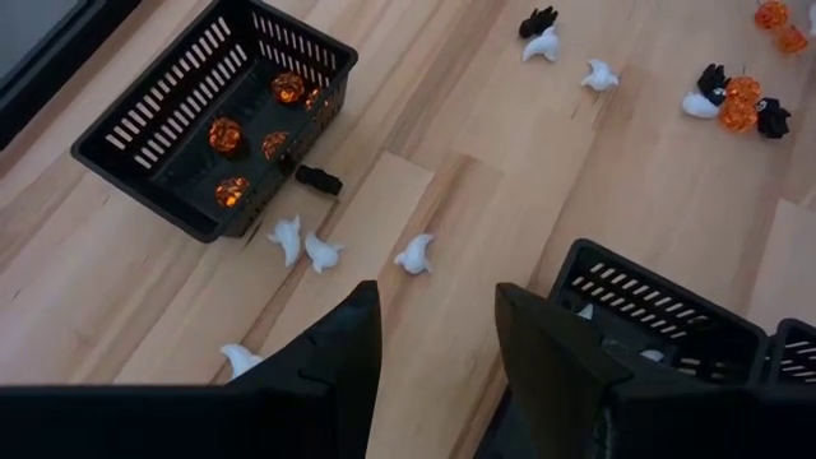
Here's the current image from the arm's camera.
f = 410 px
If a tracker's offset is estimated x minus true x (rightward positive), and it put the estimate on the orange rounded decoration at (287, 84) when the truth was the white ghost at (412, 260), is the offset negative or positive?
negative
Of the two sideways gaps around the black basket at (245, 43), is the gap to the left border the larger one?
no
If the gripper moved a little to the right in this view, would it get closer to the orange rounded decoration at (287, 84)?
no
If you stood in front of the camera, facing it, which way, left or right, would you turn your head to look straight at the black basket at (245, 43)?
right
Suppose a haze effect is added that grows stronger toward the bottom of the picture; which of the white ghost at (412, 260) or the orange rounded decoration at (287, 84) looks hazier?
the white ghost
